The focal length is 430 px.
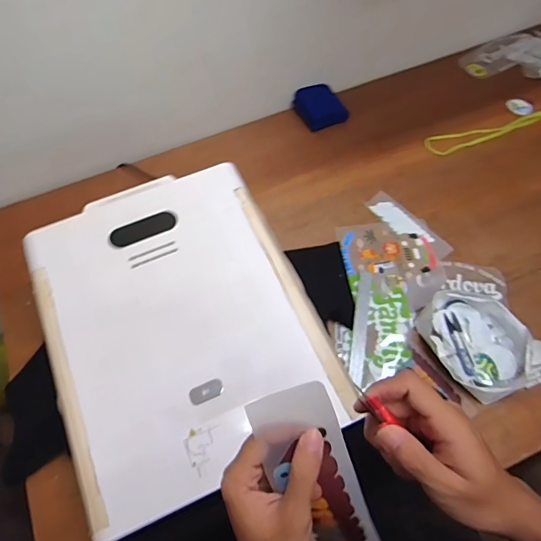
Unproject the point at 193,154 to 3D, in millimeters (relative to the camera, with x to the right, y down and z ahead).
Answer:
(-208, -310, 1121)

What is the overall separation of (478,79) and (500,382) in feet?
2.705

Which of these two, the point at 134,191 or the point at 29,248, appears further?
the point at 134,191

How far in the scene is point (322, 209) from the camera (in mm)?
982

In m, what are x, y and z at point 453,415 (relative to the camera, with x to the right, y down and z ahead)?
(0.124, 0.098, 0.311)

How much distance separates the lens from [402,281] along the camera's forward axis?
2.973ft

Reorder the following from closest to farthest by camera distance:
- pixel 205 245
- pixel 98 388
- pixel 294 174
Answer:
1. pixel 98 388
2. pixel 205 245
3. pixel 294 174

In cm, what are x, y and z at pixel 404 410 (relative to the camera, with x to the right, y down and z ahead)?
(9.8, 10.3, 33.2)

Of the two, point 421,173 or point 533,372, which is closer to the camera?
point 533,372

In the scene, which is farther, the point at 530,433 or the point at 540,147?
the point at 540,147

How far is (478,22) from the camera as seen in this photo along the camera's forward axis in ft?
3.919

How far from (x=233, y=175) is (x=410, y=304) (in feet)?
1.411

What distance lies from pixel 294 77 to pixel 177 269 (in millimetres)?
675

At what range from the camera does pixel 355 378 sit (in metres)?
0.814

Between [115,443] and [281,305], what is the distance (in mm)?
337

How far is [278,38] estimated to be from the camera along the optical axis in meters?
1.055

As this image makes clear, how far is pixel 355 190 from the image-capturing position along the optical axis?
1.001 meters

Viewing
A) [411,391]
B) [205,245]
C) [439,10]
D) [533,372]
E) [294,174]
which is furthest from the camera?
[439,10]

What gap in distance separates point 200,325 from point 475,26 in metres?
1.126

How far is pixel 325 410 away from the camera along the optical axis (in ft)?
1.076

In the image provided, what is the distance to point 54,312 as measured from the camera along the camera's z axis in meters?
0.658

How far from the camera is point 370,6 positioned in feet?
3.505

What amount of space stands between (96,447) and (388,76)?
115.2 cm
